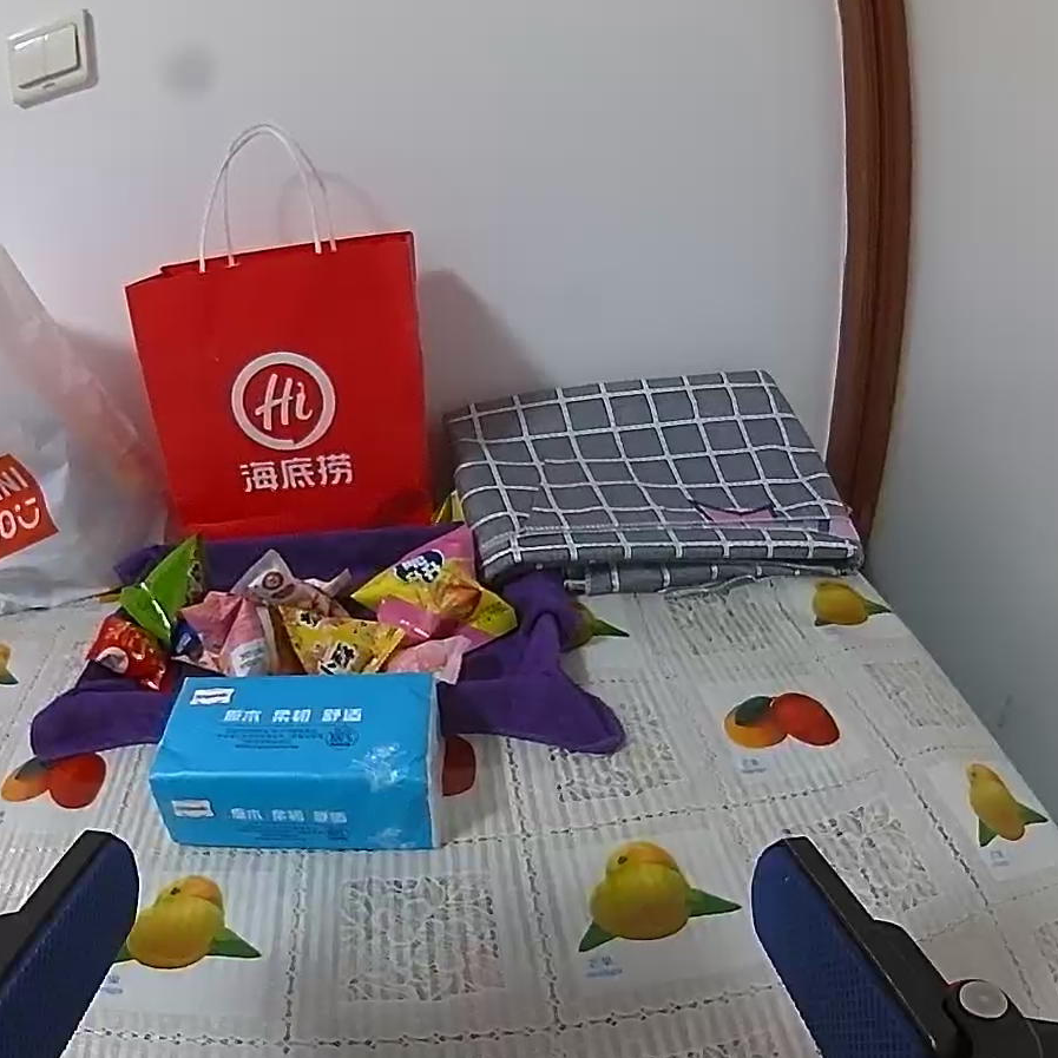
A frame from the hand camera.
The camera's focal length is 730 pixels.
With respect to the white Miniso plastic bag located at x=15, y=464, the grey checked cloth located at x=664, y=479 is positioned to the right in the frame.
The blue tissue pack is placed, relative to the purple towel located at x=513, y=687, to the left in this shot.
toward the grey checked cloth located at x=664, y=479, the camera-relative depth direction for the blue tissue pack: farther
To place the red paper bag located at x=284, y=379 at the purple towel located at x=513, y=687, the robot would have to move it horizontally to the right in the image.
